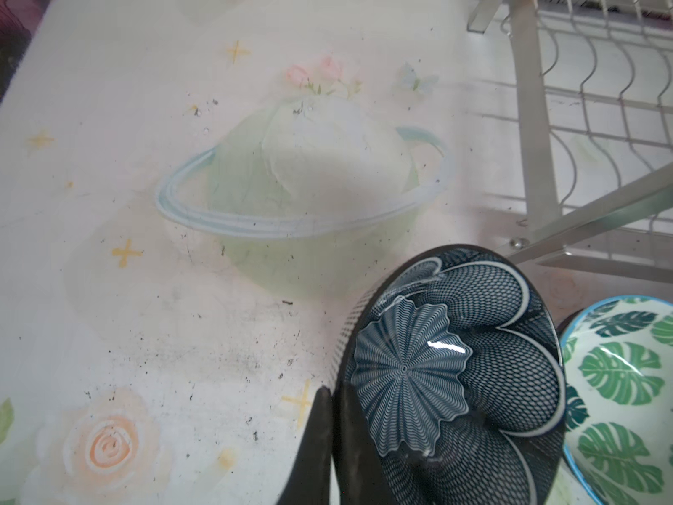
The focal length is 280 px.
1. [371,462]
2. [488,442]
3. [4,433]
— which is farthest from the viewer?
[4,433]

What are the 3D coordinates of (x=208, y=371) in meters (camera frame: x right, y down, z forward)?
(-0.099, 0.085, 0.221)

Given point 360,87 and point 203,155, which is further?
point 360,87

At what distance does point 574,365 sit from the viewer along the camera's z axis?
0.699 feet

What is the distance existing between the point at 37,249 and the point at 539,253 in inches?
15.51

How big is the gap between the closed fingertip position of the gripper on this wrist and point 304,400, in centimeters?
14.0

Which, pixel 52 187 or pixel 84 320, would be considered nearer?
pixel 84 320

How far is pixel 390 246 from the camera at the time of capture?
254 mm

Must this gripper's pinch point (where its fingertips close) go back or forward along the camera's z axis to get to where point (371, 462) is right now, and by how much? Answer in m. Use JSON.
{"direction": "back", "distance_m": 0.031}

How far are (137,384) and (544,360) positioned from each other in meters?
0.264

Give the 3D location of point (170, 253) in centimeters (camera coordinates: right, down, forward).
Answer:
(-14.1, 0.0, 24.1)

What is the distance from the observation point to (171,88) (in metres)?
0.279

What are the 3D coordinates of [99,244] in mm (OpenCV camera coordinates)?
(-199, -6, 238)

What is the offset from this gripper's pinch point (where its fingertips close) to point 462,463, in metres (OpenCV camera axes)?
(0.059, 0.044, 0.039)

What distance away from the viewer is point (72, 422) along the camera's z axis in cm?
20.8

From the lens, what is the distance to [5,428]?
8.05 inches

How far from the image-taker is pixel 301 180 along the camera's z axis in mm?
264

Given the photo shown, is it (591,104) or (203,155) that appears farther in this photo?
(591,104)

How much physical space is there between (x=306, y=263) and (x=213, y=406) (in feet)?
0.403

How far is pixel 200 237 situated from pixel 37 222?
13.6 cm

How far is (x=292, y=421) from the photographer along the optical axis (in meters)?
0.217

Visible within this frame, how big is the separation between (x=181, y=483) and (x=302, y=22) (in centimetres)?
41.2

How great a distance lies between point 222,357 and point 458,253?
0.190 meters

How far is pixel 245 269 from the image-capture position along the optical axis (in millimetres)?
241

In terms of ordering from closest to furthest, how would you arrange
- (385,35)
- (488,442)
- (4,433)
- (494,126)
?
(488,442) < (4,433) < (494,126) < (385,35)

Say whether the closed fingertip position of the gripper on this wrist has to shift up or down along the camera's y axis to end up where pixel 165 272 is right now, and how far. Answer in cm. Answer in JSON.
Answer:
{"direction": "up", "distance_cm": 3.2}

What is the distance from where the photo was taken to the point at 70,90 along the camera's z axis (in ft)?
0.890
